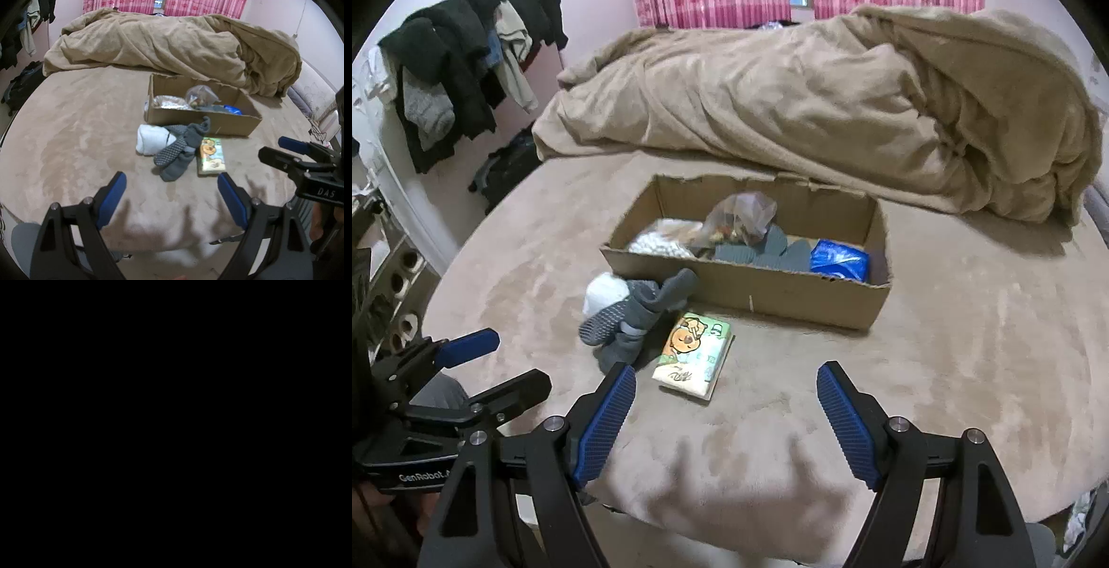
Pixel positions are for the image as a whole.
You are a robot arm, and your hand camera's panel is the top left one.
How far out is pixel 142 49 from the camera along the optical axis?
1.158 feet

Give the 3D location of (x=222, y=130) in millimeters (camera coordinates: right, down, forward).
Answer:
(111, -18, 268)

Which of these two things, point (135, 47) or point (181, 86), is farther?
point (135, 47)

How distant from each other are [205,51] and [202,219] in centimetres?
46.5

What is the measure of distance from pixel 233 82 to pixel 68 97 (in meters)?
0.56

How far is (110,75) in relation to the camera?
0.36 meters

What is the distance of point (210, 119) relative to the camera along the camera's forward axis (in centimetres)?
23.3

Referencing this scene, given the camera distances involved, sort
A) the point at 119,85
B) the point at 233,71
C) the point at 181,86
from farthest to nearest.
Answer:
1. the point at 233,71
2. the point at 119,85
3. the point at 181,86

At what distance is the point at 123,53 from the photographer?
0.35 meters

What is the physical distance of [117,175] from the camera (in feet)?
0.34

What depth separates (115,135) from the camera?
0.23 meters

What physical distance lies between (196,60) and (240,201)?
0.43 meters

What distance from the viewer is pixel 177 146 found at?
0.613 ft

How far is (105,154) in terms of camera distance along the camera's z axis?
0.20 meters

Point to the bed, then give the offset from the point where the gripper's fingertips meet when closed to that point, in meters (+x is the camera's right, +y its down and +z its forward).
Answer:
(64,140), offset (-0.206, -0.033, 0.065)

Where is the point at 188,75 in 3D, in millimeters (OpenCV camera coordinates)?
(59, -218, 408)

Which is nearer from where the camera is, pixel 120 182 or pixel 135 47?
pixel 120 182

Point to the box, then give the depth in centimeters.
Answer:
[229, 125], 25.3 centimeters

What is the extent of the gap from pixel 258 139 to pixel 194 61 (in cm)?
31.8
